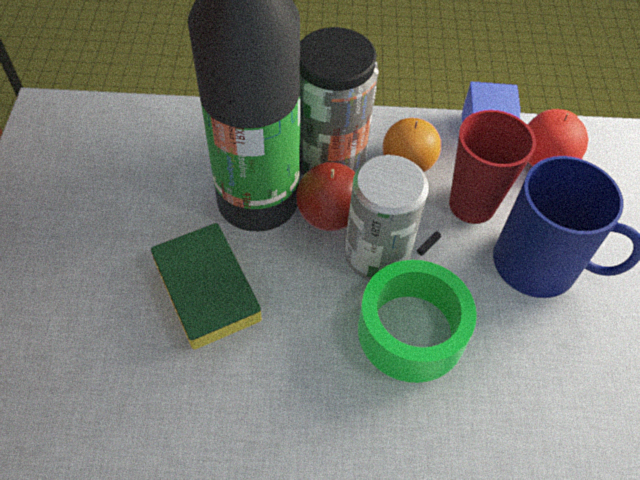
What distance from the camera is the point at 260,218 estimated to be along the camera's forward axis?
2.198ft

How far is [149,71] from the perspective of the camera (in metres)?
2.138

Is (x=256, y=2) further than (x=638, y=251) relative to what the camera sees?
No

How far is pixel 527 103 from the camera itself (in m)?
2.111

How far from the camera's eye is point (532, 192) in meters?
0.645

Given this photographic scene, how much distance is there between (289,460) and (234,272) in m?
0.180

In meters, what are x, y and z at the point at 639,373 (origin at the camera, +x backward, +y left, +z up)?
(-0.614, -0.297, -0.124)

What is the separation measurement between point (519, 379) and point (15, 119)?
2.030ft

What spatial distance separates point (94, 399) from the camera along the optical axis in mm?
585

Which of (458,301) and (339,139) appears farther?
(339,139)

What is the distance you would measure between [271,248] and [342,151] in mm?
123

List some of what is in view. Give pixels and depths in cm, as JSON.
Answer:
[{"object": "cup", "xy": [483, 177], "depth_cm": 62.8}, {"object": "mug", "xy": [555, 249], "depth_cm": 58.6}]

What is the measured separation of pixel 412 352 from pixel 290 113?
0.758ft

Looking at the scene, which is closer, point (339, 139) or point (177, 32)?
point (339, 139)

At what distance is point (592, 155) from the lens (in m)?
0.762

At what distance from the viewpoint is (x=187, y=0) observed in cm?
234.3

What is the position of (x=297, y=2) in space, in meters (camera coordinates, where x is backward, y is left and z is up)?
(-2.356, 0.080, 0.846)

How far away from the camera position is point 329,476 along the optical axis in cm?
55.4
